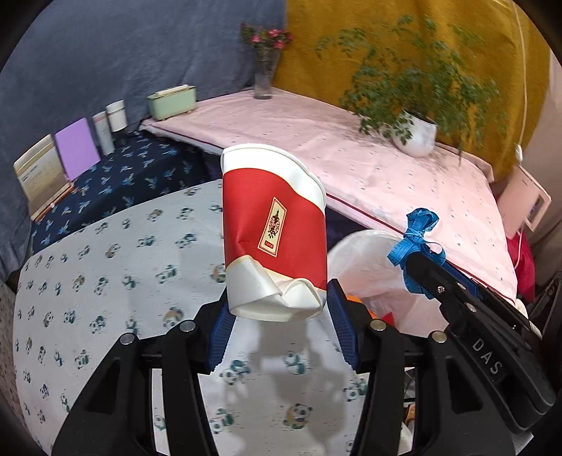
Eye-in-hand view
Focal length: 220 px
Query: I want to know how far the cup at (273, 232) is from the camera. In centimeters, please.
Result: 9.5 cm
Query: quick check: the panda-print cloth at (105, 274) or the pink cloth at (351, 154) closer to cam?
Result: the panda-print cloth
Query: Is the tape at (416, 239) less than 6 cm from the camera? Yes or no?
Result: no
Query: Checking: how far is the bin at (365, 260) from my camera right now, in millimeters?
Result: 409 mm
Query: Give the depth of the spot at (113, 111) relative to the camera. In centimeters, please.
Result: 58.1 cm
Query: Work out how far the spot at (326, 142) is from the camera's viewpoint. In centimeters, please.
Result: 58.1 cm
